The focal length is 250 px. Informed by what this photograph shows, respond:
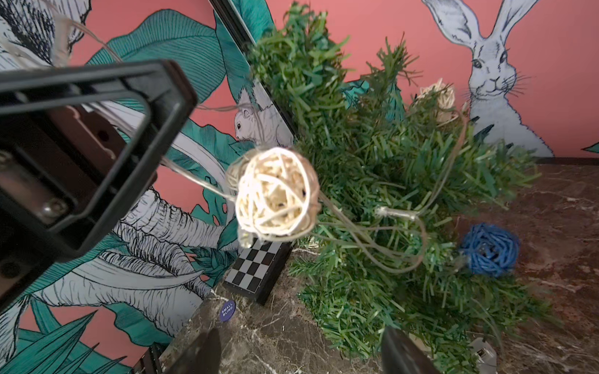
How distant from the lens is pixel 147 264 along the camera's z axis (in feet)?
1.999

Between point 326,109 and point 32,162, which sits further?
point 326,109

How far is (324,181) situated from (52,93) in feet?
0.463

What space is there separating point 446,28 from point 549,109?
8.03 inches

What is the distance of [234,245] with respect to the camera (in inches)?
30.02

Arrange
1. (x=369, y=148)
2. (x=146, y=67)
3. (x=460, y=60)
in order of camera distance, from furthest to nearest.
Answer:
1. (x=460, y=60)
2. (x=369, y=148)
3. (x=146, y=67)

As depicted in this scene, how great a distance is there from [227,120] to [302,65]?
0.619 m

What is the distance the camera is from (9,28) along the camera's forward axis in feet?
1.445

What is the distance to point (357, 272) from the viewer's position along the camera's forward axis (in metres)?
0.182

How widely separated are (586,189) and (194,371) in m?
0.540

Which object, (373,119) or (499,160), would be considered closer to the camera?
(499,160)

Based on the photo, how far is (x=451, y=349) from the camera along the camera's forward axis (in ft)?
0.589

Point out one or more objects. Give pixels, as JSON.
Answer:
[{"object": "clear-wire string light", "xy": [393, 211]}]

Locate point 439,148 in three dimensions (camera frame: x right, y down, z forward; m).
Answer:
(0.093, -0.023, 0.166)

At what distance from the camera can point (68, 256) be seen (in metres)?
0.100

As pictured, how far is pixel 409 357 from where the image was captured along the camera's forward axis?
7.4cm

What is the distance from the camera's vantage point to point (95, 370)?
0.562 meters

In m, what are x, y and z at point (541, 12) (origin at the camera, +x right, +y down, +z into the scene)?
(0.324, -0.217, 0.347)
